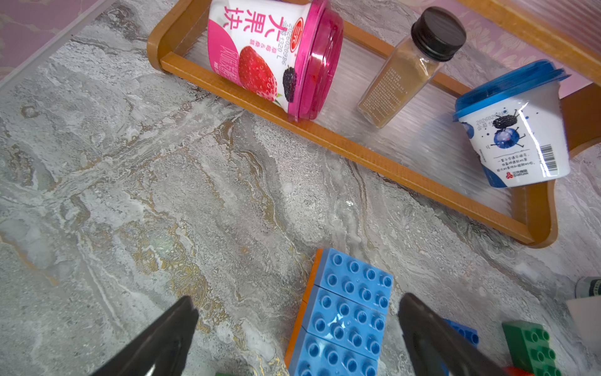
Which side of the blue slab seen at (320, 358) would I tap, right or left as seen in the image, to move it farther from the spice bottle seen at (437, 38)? Right.
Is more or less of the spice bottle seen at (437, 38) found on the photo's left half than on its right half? Less.
